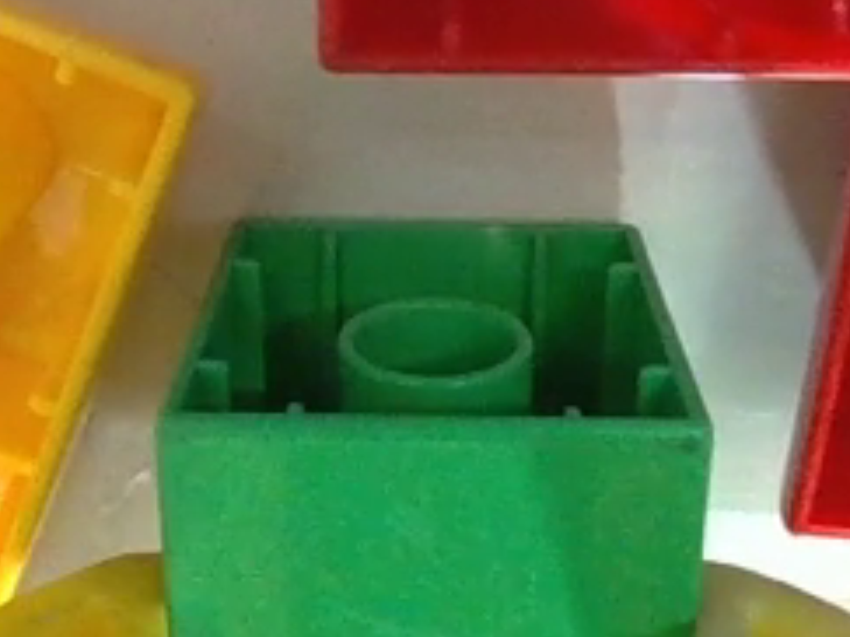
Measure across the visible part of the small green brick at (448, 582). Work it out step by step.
Real size ≈ 3.0 cm
Edges: (167, 579), (696, 586)
Size in the image = √((696 − 167)² + (586 − 579)²) = 529 px
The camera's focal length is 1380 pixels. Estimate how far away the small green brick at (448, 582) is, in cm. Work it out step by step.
Distance = focal length × real size / size in the image = 1380 × 3.0 / 529 = 7.8 cm
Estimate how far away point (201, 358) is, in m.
0.08
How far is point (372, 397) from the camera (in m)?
0.09
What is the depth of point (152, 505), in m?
0.12
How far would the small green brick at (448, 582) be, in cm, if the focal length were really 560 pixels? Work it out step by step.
Distance = focal length × real size / size in the image = 560 × 3.0 / 529 = 3.2 cm
